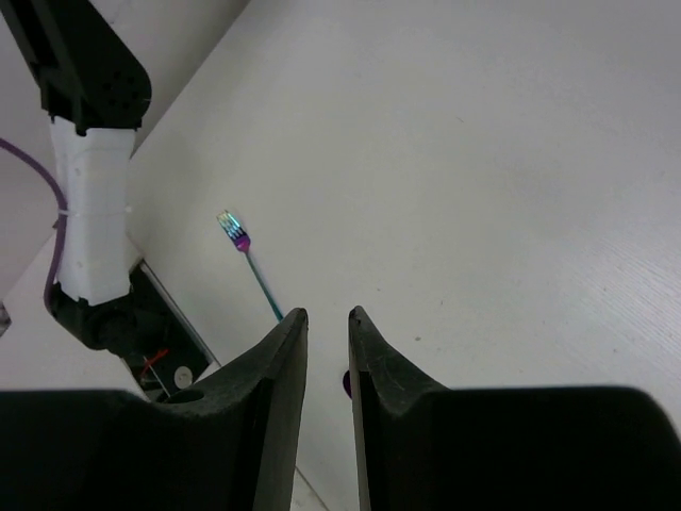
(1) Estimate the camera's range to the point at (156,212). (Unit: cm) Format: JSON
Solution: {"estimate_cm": 63.6}
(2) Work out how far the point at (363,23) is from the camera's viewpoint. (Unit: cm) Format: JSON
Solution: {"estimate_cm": 55.1}
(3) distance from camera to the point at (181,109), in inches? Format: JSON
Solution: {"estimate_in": 25.8}
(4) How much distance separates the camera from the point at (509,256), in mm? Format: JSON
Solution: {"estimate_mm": 433}
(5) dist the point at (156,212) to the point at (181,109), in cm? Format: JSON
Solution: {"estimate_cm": 16.7}
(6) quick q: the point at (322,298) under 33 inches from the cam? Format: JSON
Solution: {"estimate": true}
